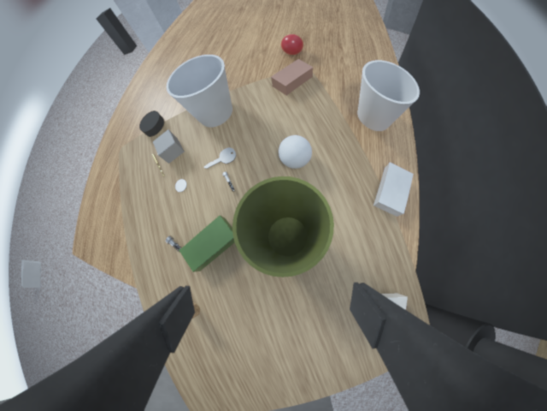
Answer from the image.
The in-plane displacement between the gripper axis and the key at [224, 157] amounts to 66 mm left and 83 mm up.
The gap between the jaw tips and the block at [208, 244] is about 181 mm.
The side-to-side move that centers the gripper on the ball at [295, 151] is 29 mm right.
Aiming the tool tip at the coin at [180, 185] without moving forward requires 133 mm left and 45 mm up.
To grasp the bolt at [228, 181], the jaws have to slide left.
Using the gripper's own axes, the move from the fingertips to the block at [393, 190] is 158 mm right, 41 mm up and 161 mm forward.
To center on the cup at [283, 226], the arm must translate right.
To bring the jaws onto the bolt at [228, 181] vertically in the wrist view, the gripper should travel 50 mm up.
